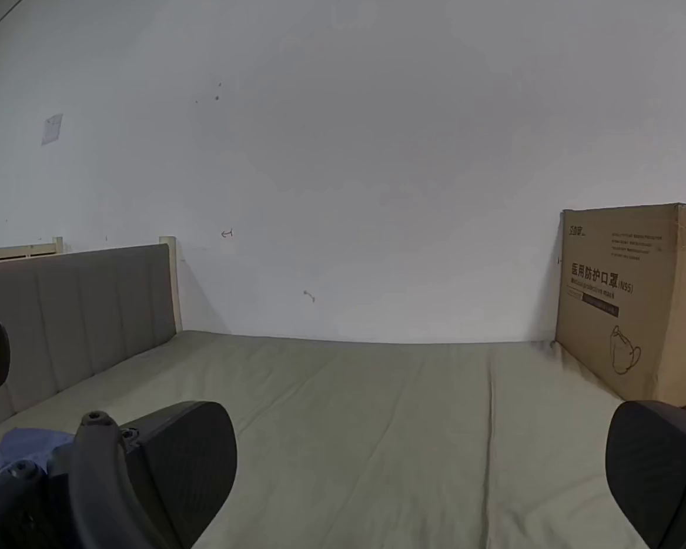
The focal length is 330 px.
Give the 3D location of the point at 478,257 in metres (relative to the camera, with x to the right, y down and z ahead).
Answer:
(0.468, -0.058, 1.093)

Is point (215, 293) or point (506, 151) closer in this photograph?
point (506, 151)

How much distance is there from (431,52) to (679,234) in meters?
1.016

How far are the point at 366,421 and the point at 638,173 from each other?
1.316 m

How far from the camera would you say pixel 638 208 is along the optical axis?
0.570m

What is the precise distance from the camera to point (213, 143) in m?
1.219

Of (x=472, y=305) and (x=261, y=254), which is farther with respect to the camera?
(x=261, y=254)

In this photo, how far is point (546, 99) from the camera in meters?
0.943

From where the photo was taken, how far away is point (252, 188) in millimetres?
1211

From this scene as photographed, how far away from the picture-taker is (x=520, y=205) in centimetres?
103.6

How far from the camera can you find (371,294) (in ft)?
3.875

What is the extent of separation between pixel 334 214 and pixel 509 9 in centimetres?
107.4

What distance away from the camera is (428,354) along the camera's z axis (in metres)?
1.045

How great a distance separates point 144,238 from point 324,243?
837 millimetres

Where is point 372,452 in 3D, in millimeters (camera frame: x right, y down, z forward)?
(41, 335, 576)

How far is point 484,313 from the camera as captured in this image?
111.5cm

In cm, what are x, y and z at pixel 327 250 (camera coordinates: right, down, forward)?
(-5.5, -8.3, 118.9)

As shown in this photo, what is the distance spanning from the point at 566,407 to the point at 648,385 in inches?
8.11

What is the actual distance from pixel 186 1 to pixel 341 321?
5.477 feet

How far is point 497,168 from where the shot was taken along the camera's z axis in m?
1.032

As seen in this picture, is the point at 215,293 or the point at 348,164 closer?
the point at 348,164
